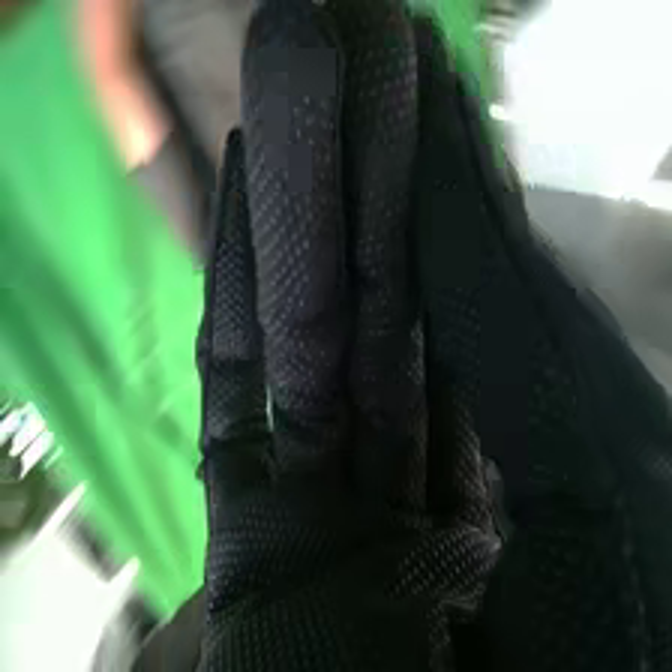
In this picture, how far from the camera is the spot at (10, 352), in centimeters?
124.9 cm.
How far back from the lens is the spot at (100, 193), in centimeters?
Looks like 125.6 cm.
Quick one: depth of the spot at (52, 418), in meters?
1.333 m.
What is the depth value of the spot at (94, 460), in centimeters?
Roughly 141.0 cm from the viewpoint.
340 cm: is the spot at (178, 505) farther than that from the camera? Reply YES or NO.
NO
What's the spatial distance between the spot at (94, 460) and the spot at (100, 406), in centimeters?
Around 13.8 cm.
